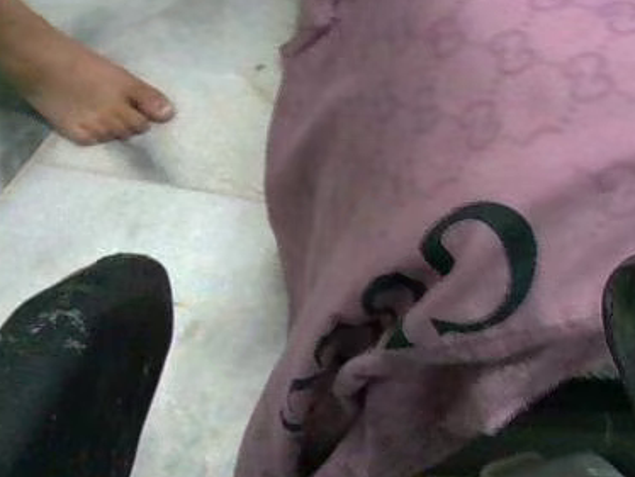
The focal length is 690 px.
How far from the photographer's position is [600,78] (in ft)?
0.59

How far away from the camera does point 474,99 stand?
0.658 ft

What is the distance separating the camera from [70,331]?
0.07 metres

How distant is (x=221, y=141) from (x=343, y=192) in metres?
0.51

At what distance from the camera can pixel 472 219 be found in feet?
0.63

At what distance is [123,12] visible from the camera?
0.88 metres

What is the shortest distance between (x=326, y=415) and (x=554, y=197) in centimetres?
18.9

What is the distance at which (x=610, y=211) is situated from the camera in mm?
173

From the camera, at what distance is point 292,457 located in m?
0.38

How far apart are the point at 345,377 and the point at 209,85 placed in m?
0.60

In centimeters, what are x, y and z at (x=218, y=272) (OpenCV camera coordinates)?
(-9.8, 3.4, 68.8)

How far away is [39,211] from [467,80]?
64.5cm

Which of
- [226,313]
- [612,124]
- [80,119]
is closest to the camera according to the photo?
[612,124]

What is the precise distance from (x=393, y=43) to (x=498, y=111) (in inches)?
2.45

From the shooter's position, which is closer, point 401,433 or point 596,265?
point 596,265

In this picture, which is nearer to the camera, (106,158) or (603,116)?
(603,116)

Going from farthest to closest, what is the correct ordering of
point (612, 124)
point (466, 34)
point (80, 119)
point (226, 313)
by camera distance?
point (80, 119)
point (226, 313)
point (466, 34)
point (612, 124)

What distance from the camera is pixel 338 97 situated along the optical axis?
287 millimetres

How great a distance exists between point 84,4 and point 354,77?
734 mm

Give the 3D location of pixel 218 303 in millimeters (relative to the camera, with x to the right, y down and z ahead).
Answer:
(-96, 63, 671)

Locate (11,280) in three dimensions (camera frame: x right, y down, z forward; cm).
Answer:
(-31.1, 4.4, 71.0)

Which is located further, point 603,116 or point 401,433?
point 401,433

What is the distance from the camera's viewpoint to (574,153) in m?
0.18
